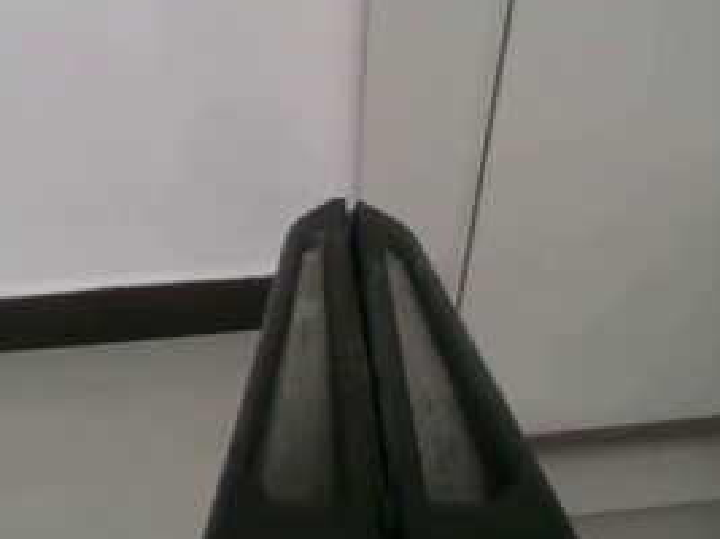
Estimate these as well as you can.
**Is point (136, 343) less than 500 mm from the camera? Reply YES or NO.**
NO

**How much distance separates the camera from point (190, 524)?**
Around 26 in.

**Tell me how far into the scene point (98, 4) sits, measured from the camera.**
23 in.

